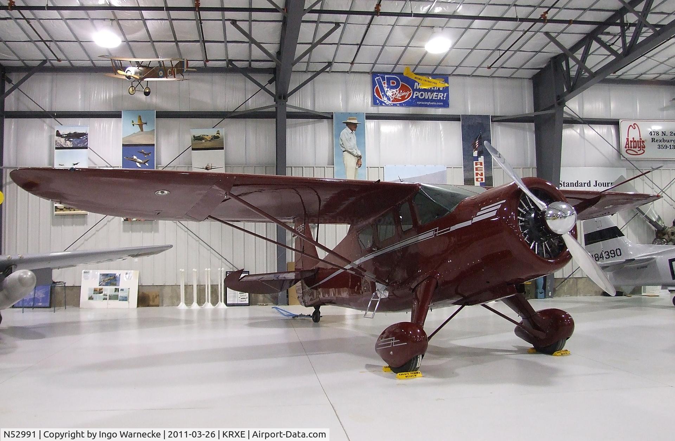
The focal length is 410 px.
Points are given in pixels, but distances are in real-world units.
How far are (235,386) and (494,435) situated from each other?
2.24 metres

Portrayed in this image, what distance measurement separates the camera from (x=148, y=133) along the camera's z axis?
46.7ft

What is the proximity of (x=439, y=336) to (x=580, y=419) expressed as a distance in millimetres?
3717

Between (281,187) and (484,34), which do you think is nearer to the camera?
(281,187)

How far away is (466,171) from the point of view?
15.3 m

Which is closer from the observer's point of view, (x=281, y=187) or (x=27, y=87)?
(x=281, y=187)

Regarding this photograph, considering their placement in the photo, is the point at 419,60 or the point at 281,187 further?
the point at 419,60

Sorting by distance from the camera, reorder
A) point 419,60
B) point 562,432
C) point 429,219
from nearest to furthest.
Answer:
point 562,432
point 429,219
point 419,60

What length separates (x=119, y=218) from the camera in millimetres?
14438

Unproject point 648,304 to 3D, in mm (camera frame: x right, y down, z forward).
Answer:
(8742, 2370, 11555)

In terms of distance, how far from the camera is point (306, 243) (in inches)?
331

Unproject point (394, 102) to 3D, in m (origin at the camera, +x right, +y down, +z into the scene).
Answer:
(2.12, -4.37, 15.23)

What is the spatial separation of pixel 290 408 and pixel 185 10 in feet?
36.9

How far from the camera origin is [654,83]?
53.8 ft

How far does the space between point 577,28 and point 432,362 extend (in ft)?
41.8

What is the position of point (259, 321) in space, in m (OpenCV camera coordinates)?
(-1.71, 2.23, 9.03)

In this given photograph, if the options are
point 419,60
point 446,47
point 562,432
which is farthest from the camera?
point 419,60

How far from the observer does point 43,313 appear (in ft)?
38.8

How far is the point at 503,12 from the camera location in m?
11.9

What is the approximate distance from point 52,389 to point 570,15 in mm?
14789

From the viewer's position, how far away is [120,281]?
44.9 ft

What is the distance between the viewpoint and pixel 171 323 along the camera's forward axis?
876 cm

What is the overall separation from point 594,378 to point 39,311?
1410 cm
